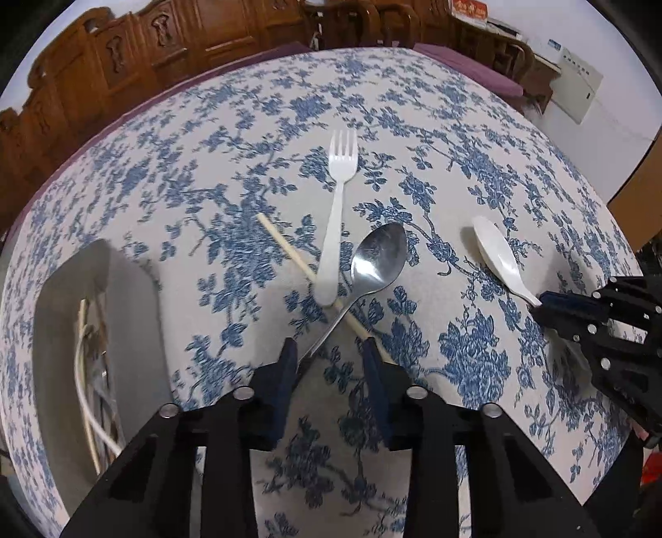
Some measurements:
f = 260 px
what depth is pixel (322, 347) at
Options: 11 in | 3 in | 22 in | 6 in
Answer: 6 in
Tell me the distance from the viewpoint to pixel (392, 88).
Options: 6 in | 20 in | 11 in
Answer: 11 in
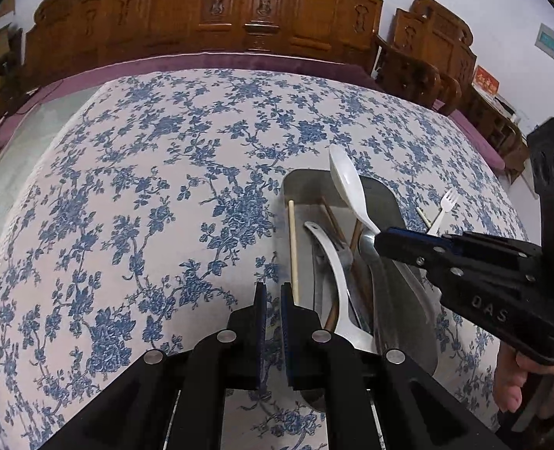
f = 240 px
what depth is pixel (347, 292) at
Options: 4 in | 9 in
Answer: 9 in
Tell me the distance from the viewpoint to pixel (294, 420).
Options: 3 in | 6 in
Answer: 6 in
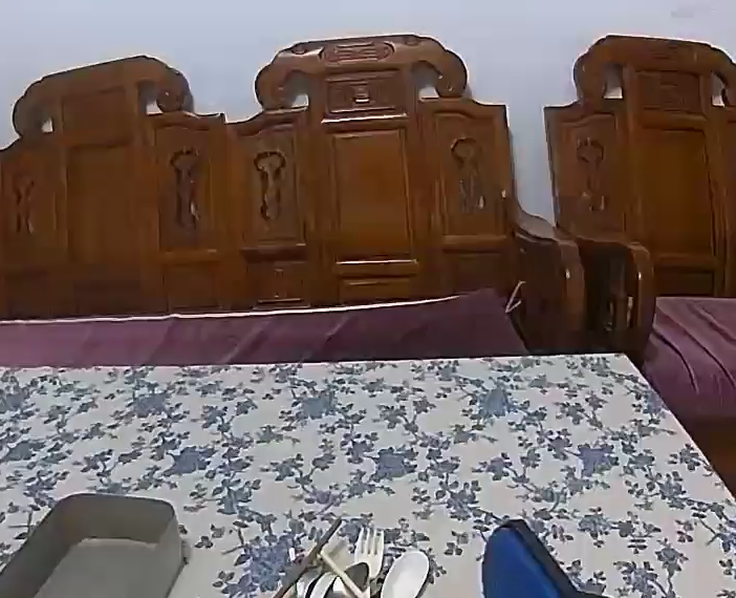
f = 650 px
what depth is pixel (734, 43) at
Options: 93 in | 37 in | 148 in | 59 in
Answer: 59 in
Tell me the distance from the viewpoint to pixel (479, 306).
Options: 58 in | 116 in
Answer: 58 in
